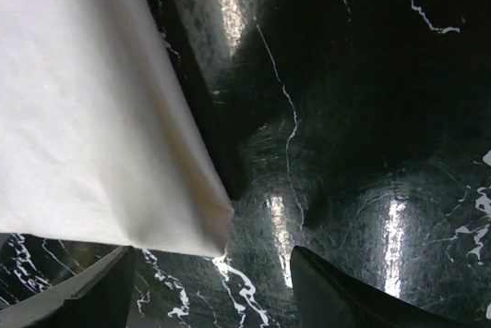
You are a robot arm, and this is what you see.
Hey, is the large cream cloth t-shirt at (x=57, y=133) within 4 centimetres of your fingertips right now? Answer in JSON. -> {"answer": false}
